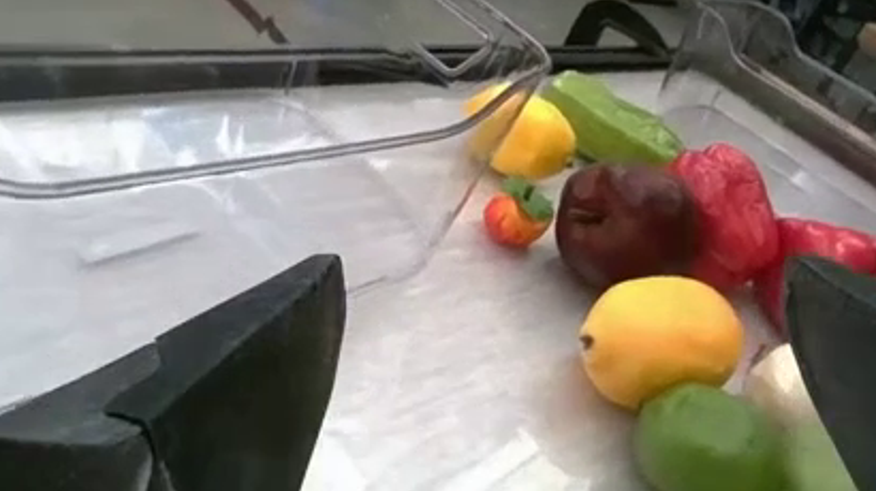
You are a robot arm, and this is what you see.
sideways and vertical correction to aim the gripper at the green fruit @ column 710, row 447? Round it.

right 6 centimeters, down 12 centimeters

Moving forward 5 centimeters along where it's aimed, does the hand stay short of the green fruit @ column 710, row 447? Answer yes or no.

yes

